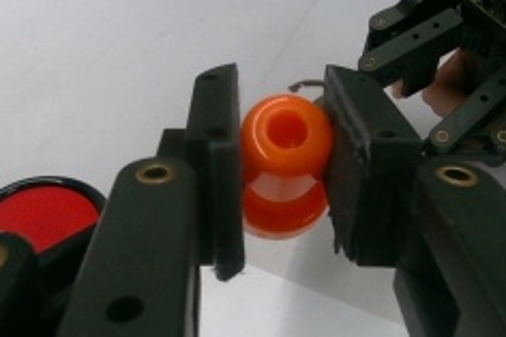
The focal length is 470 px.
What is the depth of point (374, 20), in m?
0.213
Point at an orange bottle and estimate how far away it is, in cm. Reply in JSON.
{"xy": [288, 134], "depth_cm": 10.0}
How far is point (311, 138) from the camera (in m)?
0.097
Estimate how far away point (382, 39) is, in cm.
21.4
